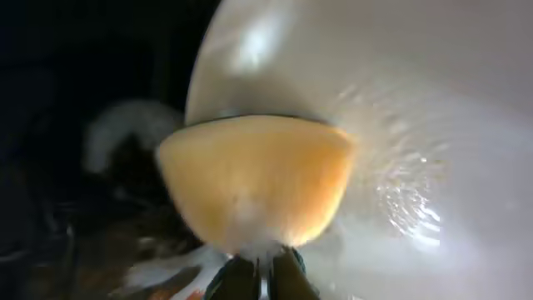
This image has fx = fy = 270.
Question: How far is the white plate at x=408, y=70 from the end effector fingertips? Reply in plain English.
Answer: My estimate: 8 centimetres.

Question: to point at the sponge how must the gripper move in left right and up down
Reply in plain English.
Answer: Approximately 0 centimetres to the left and 3 centimetres up.

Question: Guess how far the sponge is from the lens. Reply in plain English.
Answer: Looks like 8 centimetres.

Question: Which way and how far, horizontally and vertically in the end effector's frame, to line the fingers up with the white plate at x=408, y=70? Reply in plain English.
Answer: To line the gripper up with the white plate at x=408, y=70 in its own frame, it should move 5 centimetres to the right and 6 centimetres up.

